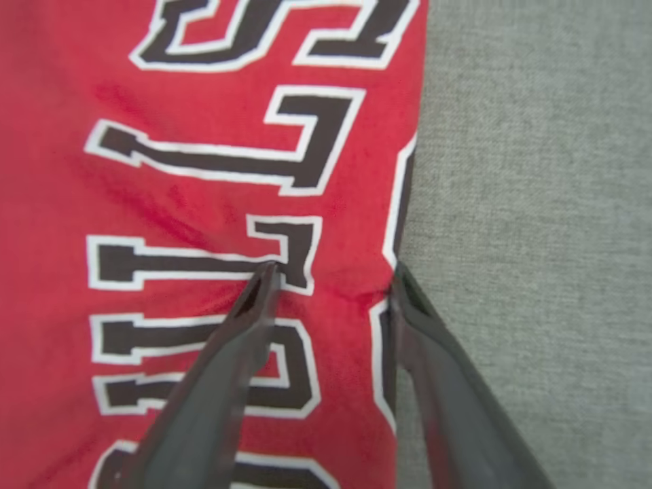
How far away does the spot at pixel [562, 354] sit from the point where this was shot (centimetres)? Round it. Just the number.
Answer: 9
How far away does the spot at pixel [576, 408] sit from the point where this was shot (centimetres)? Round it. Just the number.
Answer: 9
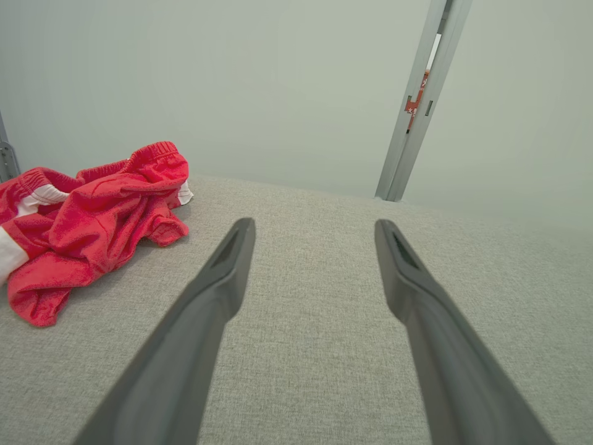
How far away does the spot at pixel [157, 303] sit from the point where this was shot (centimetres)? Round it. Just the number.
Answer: 25
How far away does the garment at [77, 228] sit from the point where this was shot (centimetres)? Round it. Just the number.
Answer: 25
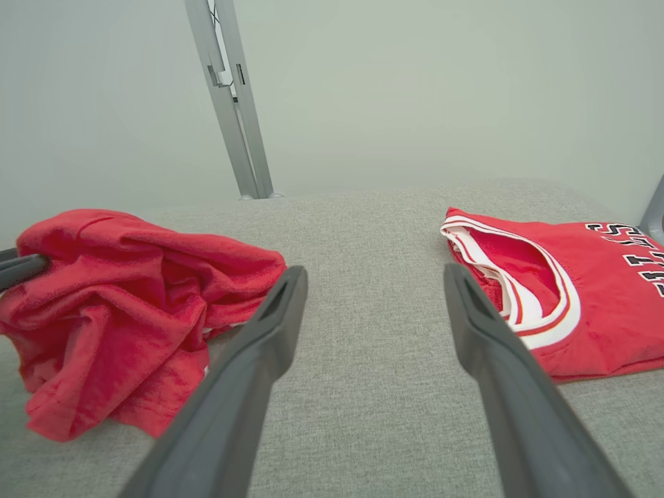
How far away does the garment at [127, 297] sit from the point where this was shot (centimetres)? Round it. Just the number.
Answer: 20
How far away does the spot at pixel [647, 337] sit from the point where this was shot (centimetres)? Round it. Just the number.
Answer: 21
